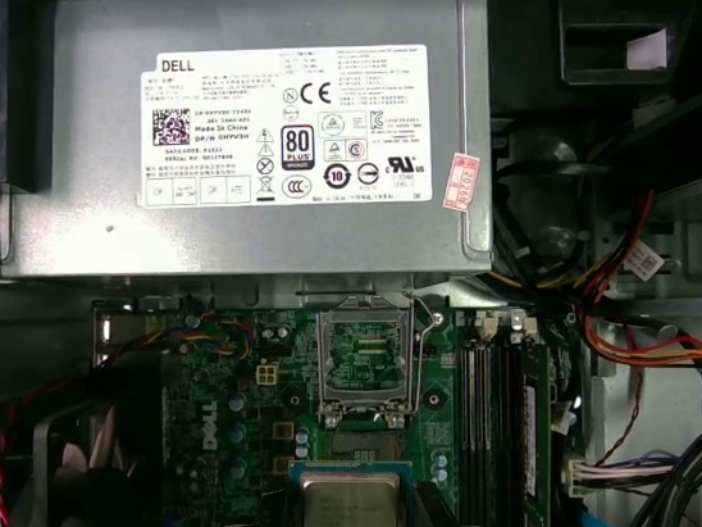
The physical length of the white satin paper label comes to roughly 7.7cm.
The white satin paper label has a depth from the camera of 13.6cm.
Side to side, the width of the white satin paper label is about 4.2cm.
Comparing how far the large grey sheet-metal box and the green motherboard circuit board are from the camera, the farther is the green motherboard circuit board.
